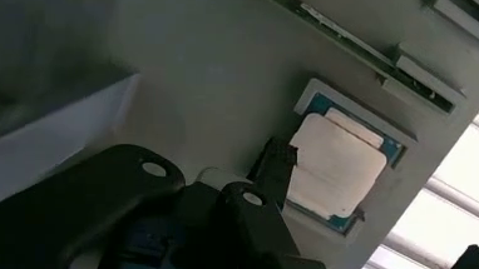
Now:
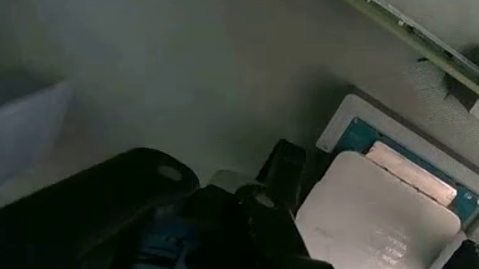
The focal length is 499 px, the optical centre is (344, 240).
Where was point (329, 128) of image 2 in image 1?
[301, 100]
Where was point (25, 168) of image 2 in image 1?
[110, 129]
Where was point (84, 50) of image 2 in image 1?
[148, 54]
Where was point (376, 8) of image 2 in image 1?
[324, 27]
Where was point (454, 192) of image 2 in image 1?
[382, 139]
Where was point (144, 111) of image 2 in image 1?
[185, 92]
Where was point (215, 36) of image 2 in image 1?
[229, 44]
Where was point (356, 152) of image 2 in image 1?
[318, 113]
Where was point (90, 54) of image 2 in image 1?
[152, 56]
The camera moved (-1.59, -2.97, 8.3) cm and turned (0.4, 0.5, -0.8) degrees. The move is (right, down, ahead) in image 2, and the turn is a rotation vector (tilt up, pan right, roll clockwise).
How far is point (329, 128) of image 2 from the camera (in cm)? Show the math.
In image 1: (301, 100)
Lens distortion: small
Corrected for the turn = (301, 100) rotated by (-0.4, -0.5, 0.8) degrees = (299, 103)
Disparity in x = 299 - 329 = -30 px
Pixels from centre = 299 - 344 = -45 px
Depth = (focal length × move right - pixels from centre × move ahead) / disparity = (499 × (-1.59) - (-45) × 8.3) / (-30) = (-793.41 - (-373.5)) / (-30) = -419.91 / (-30) = 14.0 cm
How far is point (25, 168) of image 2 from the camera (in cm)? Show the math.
In image 1: (110, 129)
Lens distortion: small
Corrected for the turn = (110, 129) rotated by (-0.4, -0.5, 0.8) degrees = (107, 129)
Disparity in x = 107 - 25 = 82 px
Pixels from centre = 107 - 344 = -237 px
Depth = (focal length × move right - pixels from centre × move ahead) / disparity = (499 × (-1.59) - (-237) × 8.3) / 82 = (-793.41 - (-1967.1)) / 82 = 1173.69 / 82 = 14.3 cm
